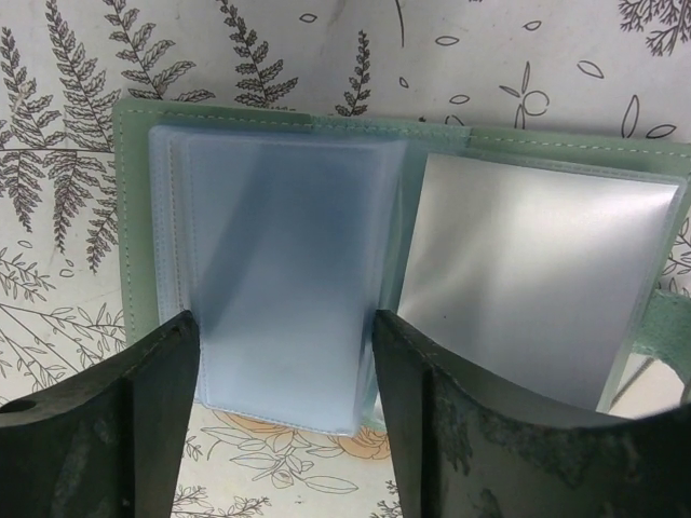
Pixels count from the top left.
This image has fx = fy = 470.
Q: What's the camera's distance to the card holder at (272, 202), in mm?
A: ~127 millimetres
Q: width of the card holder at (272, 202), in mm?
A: ~70 millimetres
